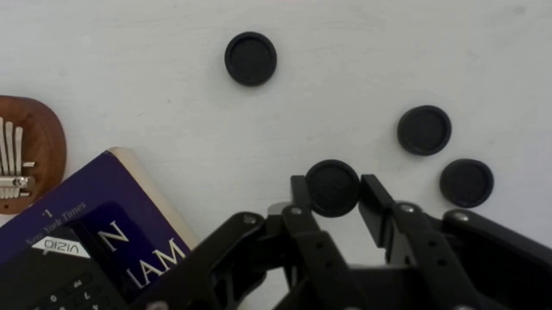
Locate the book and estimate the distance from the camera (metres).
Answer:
(114,189), 0.171 metres

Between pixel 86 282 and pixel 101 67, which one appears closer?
pixel 86 282

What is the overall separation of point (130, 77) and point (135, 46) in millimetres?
18

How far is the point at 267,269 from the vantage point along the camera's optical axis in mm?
122

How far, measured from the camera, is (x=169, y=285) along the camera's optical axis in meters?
0.09

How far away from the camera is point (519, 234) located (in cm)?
11.0

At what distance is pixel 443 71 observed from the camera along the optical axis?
19.2cm

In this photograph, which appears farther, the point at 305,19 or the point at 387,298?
the point at 305,19

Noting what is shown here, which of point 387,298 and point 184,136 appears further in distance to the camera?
point 184,136

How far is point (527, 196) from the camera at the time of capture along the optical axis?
0.20 meters

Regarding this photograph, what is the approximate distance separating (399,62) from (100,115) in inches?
7.33

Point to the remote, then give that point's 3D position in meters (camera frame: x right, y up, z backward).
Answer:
[42,276], at (-0.112, -0.056, -0.150)

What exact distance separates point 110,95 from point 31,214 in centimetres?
7.9

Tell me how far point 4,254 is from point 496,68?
0.999 feet

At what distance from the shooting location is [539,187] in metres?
0.20

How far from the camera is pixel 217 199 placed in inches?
7.96

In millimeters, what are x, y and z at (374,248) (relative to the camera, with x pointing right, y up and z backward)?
(63, -60, -206)

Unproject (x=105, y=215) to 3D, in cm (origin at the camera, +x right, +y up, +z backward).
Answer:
(-9.5, -3.2, -17.3)

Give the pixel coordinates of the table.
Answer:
(172, 65)

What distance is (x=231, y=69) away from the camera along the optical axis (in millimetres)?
186
